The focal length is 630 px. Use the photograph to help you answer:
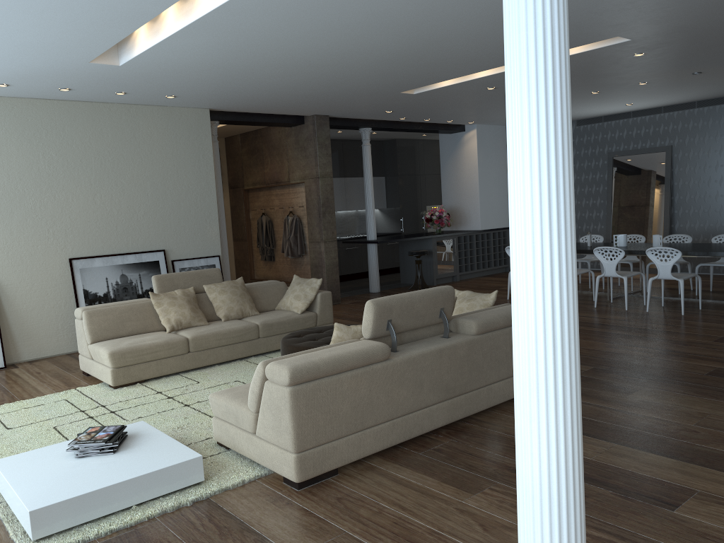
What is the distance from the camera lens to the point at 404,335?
4284 millimetres

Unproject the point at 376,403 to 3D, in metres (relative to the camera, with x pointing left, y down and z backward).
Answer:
(-0.09, 0.80, -3.79)

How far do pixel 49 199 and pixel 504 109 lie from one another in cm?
703

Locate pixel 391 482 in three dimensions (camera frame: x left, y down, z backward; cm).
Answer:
(-16, 118, -350)

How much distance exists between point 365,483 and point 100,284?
5339 millimetres

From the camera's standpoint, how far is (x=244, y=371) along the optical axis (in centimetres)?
609

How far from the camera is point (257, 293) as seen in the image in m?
7.31

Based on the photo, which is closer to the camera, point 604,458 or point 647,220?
point 604,458

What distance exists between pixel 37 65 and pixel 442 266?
7.73 m

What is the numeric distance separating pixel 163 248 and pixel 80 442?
15.8 feet

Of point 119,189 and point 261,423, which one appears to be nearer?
point 261,423

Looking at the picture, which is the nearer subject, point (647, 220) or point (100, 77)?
point (100, 77)

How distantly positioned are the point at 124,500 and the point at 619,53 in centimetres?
632

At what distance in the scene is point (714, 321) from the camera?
23.4 feet

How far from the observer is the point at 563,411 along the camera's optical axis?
1.63m

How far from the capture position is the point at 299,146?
10.1m

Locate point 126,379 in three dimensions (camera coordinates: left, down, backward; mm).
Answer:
(2164, 992, -5770)

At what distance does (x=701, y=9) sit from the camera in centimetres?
522

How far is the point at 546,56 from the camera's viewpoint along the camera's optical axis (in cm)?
154

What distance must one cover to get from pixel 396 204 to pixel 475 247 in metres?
2.51

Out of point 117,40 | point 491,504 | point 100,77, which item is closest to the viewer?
point 491,504

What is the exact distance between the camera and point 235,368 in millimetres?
6244

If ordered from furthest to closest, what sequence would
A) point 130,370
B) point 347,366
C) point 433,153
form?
point 433,153 > point 130,370 > point 347,366
